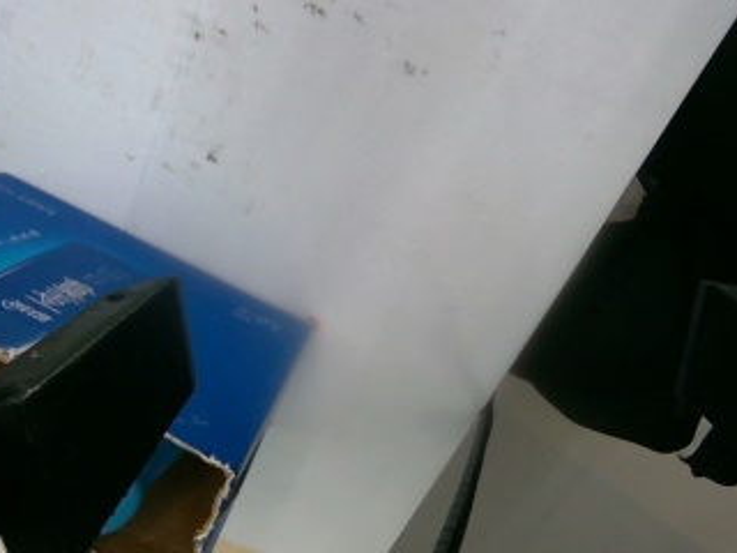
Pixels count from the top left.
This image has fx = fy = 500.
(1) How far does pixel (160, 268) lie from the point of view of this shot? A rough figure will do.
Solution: 34 cm
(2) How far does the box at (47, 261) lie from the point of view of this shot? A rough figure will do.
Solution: 28 cm
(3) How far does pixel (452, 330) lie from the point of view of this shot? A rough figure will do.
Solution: 37 cm
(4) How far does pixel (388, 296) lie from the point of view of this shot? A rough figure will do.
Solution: 36 cm
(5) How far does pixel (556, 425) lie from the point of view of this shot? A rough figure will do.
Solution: 108 cm
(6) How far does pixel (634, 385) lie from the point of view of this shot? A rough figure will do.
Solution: 46 cm
